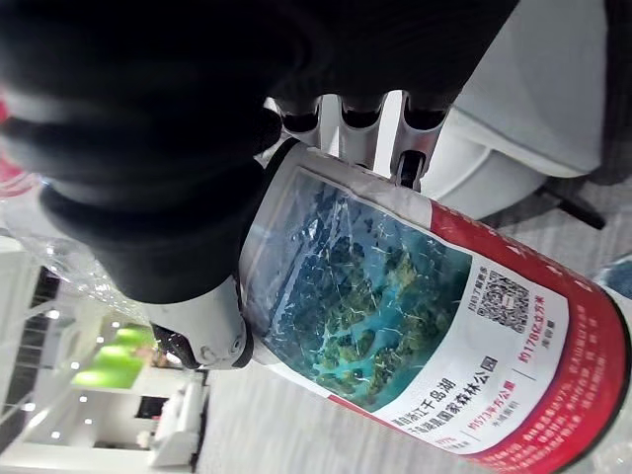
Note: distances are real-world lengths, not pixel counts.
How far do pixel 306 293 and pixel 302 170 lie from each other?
0.036 m

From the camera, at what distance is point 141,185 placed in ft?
0.151

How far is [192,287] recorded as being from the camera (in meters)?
0.062

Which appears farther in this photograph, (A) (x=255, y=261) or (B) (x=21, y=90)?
(A) (x=255, y=261)

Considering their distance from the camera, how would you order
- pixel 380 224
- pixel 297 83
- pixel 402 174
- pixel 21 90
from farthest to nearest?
pixel 402 174 > pixel 380 224 > pixel 297 83 > pixel 21 90

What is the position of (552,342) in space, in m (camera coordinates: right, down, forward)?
(0.066, 0.026, 0.080)

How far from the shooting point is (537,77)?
431 millimetres

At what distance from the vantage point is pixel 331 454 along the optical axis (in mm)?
1145

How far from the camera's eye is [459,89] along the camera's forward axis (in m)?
0.083

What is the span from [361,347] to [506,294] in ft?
0.137

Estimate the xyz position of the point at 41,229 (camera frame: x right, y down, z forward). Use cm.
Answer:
(-8.7, -0.6, 9.8)

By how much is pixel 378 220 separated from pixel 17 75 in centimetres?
7.5

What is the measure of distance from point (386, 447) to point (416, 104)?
3.374 ft

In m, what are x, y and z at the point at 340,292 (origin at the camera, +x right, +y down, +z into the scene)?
(0.009, 0.012, 0.081)

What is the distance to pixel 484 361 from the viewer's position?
0.079 metres

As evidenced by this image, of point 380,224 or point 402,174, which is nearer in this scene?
point 380,224

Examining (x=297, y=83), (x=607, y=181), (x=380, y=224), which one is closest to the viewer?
(x=297, y=83)

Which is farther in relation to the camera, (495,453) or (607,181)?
(607,181)

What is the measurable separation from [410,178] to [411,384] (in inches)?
3.51

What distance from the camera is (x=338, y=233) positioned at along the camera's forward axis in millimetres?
82

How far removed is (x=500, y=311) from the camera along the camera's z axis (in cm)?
8.0

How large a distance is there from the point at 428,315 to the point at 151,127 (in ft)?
0.241

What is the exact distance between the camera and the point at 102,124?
0.134ft
